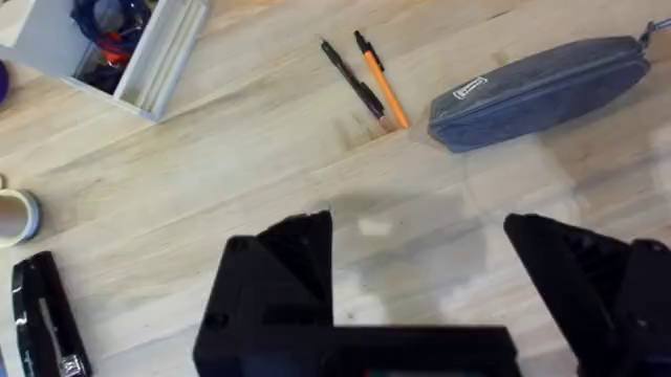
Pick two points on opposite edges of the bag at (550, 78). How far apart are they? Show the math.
Actual size ~ 8.4 cm
Endpoints: (540, 52), (566, 121)
Size in pixels = sqrt((566 - 540)**2 + (121 - 52)**2) = 74 px
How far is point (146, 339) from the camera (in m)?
0.509
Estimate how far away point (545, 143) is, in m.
0.475
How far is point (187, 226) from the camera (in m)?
0.515
